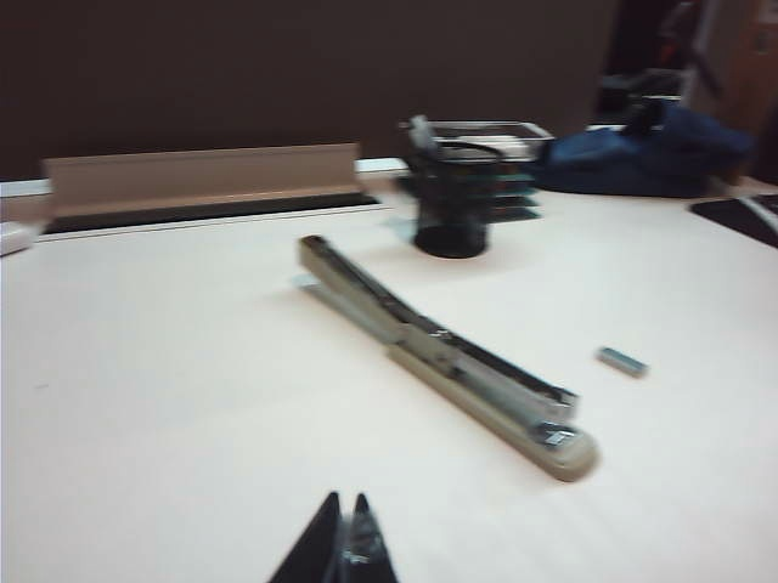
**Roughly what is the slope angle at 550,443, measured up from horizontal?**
4 degrees

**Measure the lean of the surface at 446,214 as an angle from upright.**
4 degrees

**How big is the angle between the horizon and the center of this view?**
29 degrees

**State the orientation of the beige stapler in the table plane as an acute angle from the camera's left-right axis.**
49 degrees

